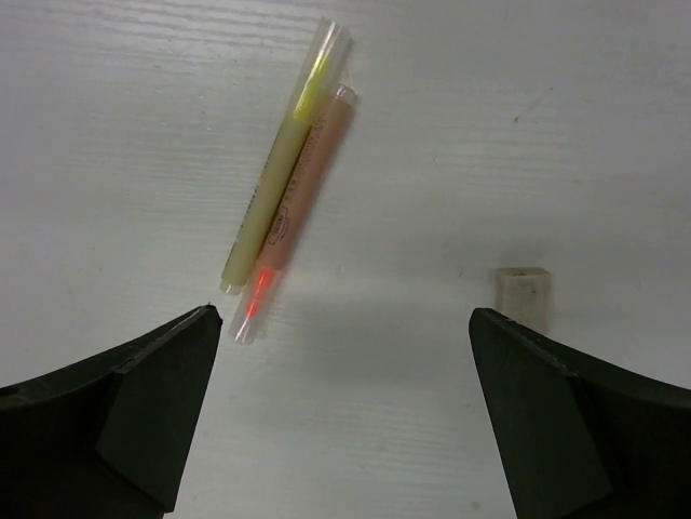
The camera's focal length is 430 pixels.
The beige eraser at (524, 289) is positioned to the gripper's right.
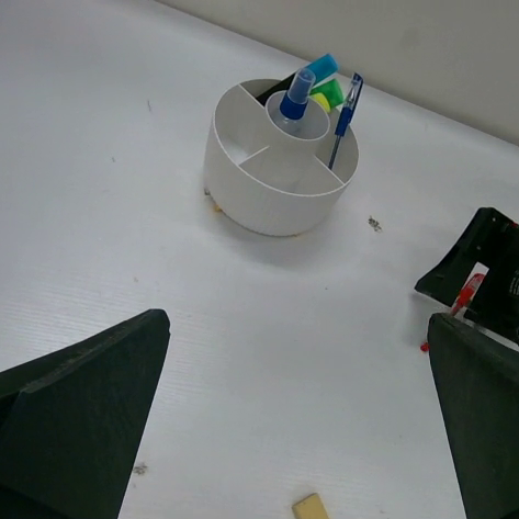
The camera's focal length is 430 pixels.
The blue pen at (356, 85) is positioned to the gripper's right.
